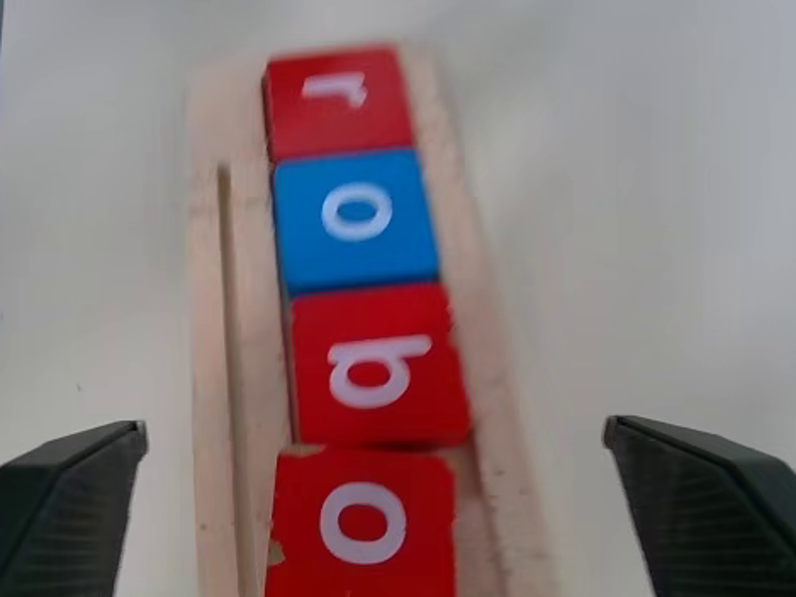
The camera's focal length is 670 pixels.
<question>Where is the blue tile located with respect to the camera? Answer as x, y, z in meters, with axes x right, y up, z backward.</question>
<answer>0.001, 0.034, -0.136</answer>
